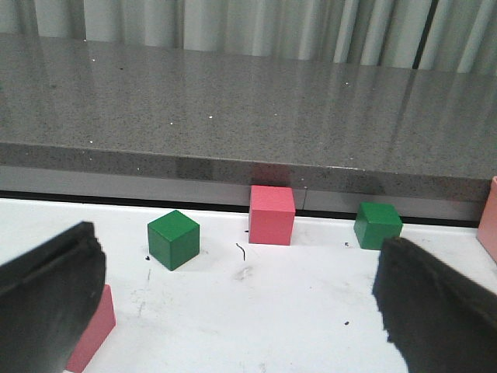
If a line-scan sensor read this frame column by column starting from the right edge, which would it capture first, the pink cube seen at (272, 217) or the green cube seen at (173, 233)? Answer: The pink cube.
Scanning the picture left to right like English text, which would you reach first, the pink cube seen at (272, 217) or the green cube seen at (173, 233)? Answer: The green cube.
